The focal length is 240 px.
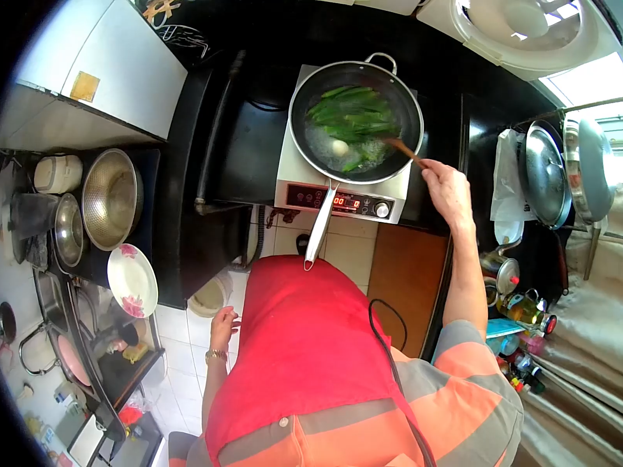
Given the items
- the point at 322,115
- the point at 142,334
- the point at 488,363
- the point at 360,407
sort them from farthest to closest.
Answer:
1. the point at 142,334
2. the point at 322,115
3. the point at 488,363
4. the point at 360,407

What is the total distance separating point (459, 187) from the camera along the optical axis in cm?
35.1

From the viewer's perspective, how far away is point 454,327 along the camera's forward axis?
0.294 meters

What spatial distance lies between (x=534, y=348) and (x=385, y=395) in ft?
2.503

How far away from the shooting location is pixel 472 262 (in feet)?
1.112

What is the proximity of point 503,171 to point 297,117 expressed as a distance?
0.627 meters

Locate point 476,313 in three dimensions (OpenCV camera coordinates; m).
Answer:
(0.285, 0.142, 0.330)

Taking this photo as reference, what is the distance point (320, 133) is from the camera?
0.573 m

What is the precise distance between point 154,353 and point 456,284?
198.3 cm

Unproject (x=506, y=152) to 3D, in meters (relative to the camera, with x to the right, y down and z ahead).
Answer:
(0.563, -0.251, 0.504)

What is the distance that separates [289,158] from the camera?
0.593 m

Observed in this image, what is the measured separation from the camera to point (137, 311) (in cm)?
51.8

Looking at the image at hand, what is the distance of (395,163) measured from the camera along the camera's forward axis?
59.1 centimetres

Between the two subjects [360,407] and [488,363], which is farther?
[488,363]

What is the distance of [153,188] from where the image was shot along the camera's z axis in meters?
0.518

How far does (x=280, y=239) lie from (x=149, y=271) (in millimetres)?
940

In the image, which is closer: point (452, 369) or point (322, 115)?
point (452, 369)

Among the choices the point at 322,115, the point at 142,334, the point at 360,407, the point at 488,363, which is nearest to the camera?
the point at 360,407

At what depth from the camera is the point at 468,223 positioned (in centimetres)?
34.1

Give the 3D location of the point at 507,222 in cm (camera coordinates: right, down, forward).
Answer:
(63.1, -4.2, 58.7)

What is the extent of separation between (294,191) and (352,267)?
0.913m

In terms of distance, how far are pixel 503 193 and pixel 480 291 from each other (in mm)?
443
